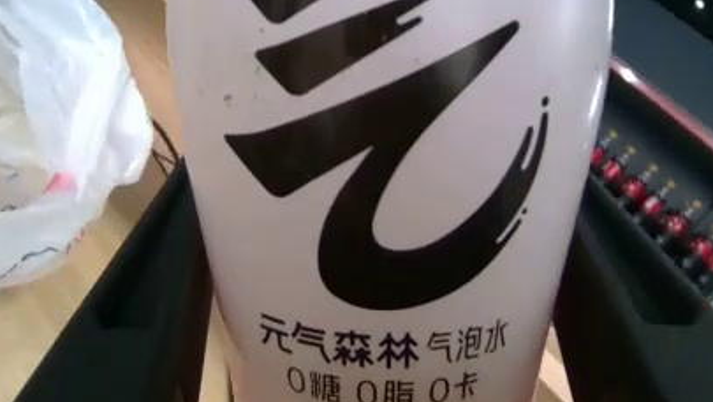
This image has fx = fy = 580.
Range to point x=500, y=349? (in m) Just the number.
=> 0.087
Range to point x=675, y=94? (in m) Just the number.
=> 2.020
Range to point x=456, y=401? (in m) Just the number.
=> 0.088
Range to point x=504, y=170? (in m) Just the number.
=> 0.073
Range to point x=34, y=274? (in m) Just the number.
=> 0.315
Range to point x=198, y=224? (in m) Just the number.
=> 0.096
